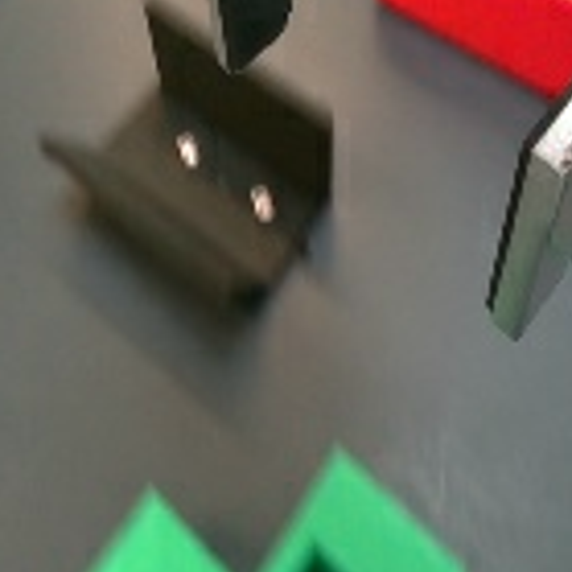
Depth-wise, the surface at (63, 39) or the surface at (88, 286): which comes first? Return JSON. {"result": "surface at (88, 286)"}
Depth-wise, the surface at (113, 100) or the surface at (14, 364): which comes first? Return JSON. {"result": "surface at (14, 364)"}
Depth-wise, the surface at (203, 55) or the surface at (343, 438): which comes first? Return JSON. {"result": "surface at (343, 438)"}
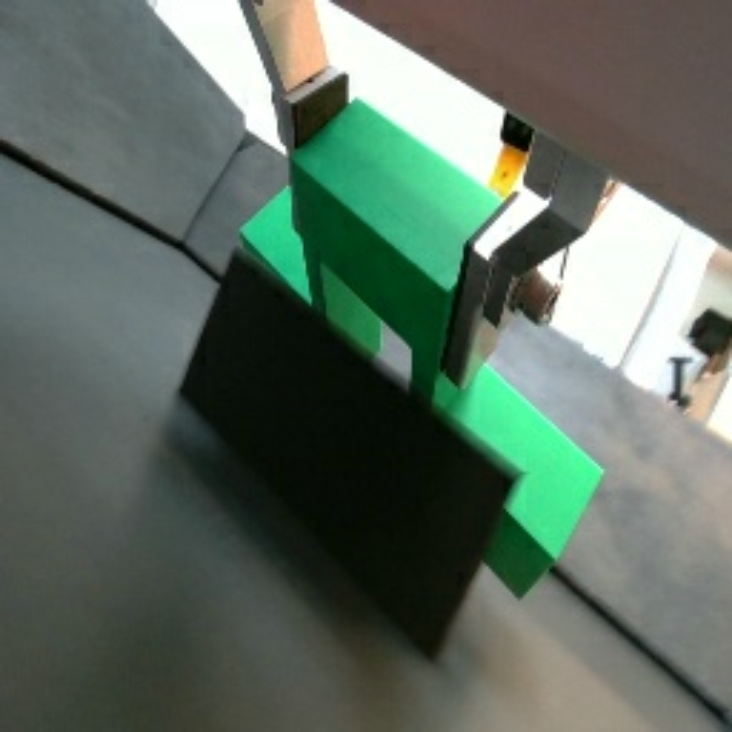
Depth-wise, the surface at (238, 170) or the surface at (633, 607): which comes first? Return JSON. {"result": "surface at (633, 607)"}
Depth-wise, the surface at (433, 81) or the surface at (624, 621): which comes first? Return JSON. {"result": "surface at (624, 621)"}
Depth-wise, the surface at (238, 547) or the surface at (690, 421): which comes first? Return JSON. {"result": "surface at (238, 547)"}
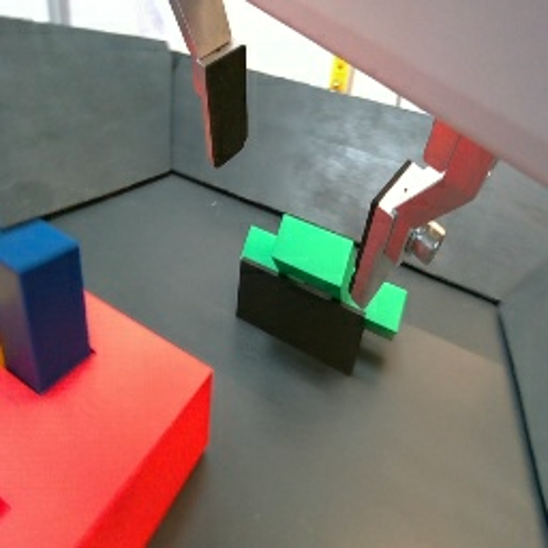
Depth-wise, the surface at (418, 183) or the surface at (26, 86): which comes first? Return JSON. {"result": "surface at (418, 183)"}
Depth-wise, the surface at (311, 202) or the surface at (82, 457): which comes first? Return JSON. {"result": "surface at (82, 457)"}
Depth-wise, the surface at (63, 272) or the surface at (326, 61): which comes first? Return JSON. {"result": "surface at (63, 272)"}
